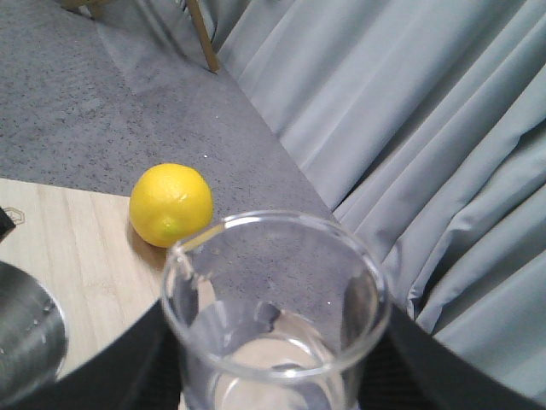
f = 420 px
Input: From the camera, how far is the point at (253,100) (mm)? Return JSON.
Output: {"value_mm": 833}
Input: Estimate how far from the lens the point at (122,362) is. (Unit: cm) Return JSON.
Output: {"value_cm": 7.5}
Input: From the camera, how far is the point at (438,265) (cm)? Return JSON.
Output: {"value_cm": 53.2}
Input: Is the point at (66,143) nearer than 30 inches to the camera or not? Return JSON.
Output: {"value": true}
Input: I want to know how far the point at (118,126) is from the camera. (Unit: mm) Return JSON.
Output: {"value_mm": 484}
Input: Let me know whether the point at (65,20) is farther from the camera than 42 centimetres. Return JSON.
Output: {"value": true}
